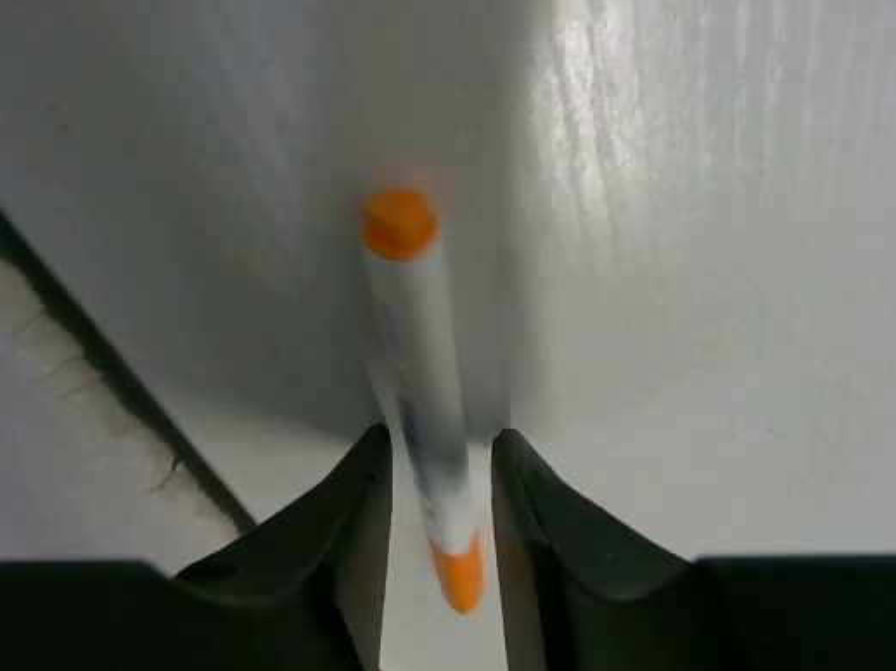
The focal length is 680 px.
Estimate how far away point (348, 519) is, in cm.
9.3
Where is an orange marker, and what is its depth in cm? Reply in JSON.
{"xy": [400, 236], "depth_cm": 11.2}
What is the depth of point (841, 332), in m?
0.138
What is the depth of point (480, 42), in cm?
9.7
